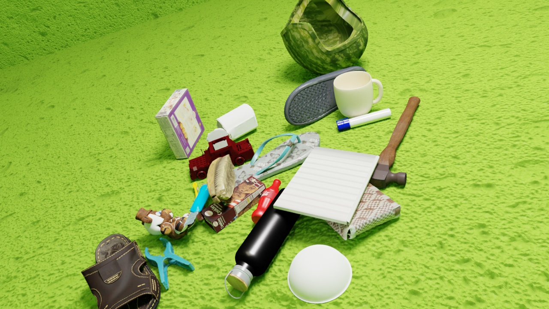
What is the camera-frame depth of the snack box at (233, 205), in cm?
85.0
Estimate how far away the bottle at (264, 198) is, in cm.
82.5
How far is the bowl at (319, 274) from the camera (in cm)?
65.5
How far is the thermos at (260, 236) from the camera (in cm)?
71.8
